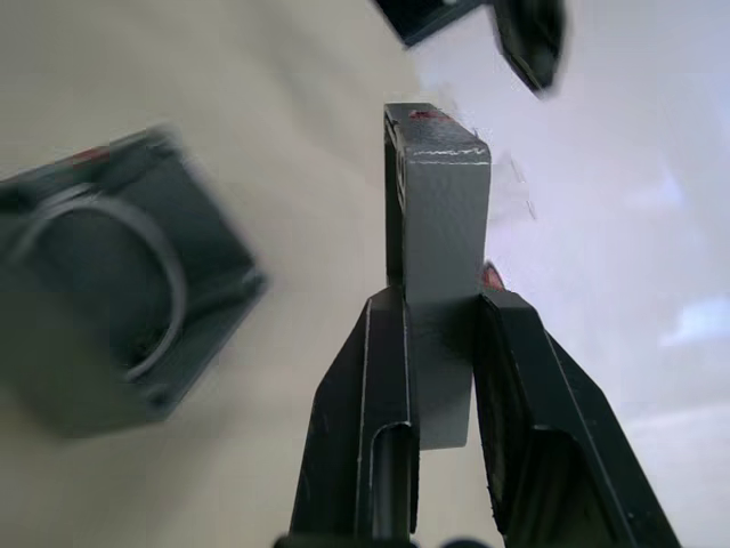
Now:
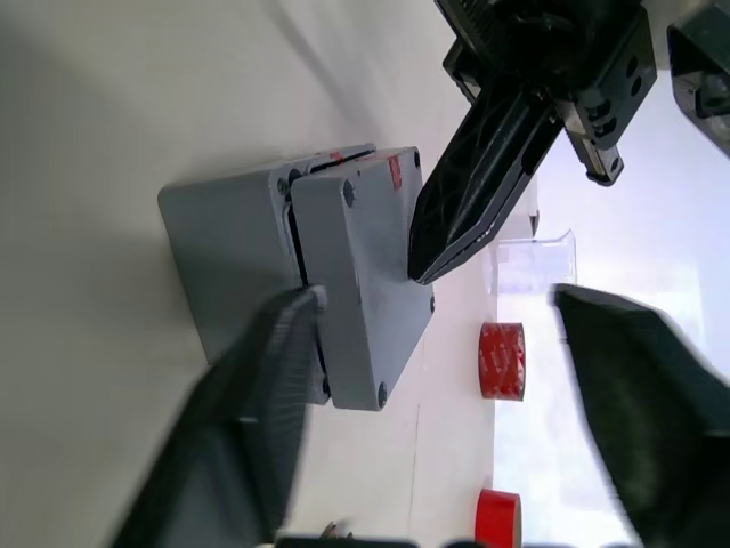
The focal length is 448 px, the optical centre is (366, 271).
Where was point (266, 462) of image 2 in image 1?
on the gripper
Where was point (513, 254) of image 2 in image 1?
hidden
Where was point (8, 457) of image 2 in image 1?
out of view
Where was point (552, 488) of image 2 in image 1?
hidden
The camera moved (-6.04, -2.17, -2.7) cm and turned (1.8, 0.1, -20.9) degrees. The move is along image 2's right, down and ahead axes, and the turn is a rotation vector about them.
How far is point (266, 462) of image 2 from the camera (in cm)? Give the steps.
Match in image 1: it moves with the camera, so can't triangulate
Estimated depth: about 6.6 cm
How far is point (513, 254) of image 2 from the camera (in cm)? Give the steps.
Match in image 1: hidden, so can't triangulate
Estimated depth: about 60.3 cm
